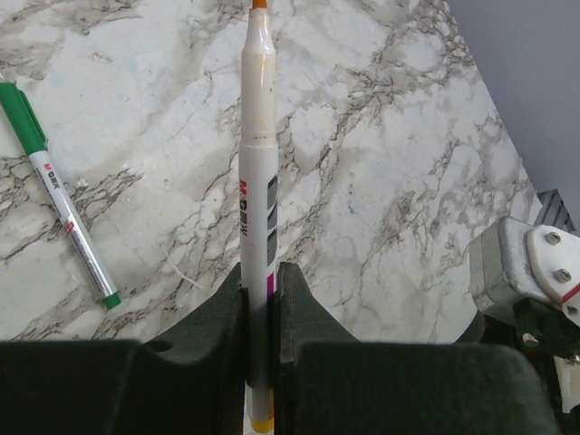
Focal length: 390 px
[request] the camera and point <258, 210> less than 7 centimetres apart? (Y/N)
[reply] N.
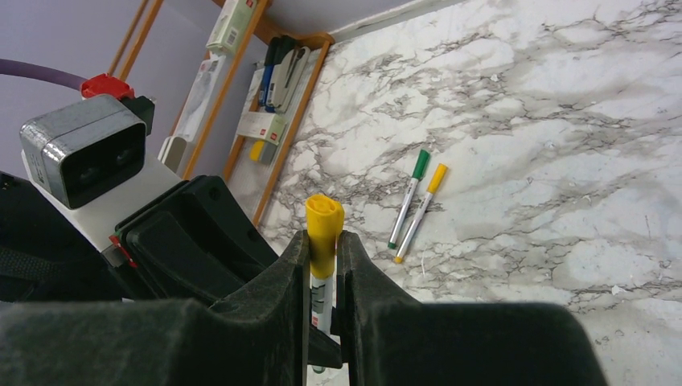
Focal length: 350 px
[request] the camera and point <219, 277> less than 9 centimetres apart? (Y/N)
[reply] N.
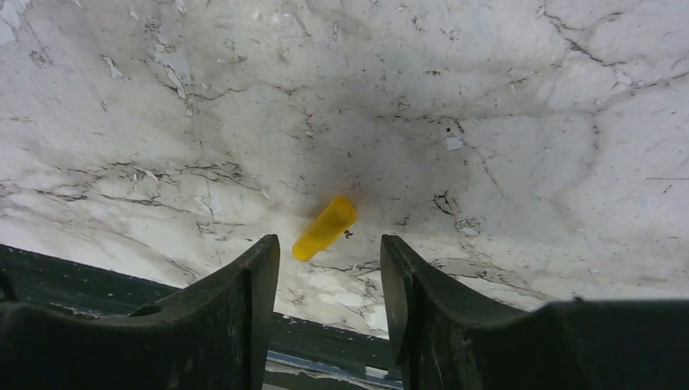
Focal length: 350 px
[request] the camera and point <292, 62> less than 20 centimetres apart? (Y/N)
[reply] Y.
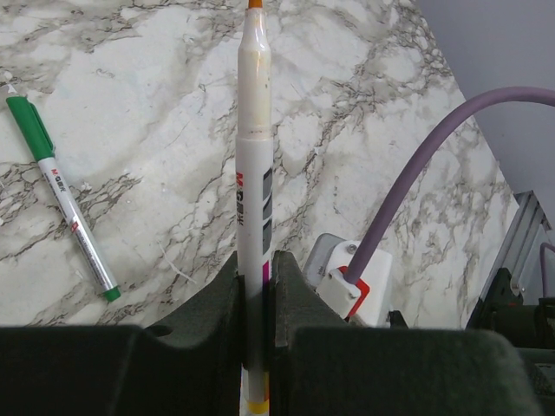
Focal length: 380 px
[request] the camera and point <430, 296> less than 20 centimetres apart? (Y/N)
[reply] N.
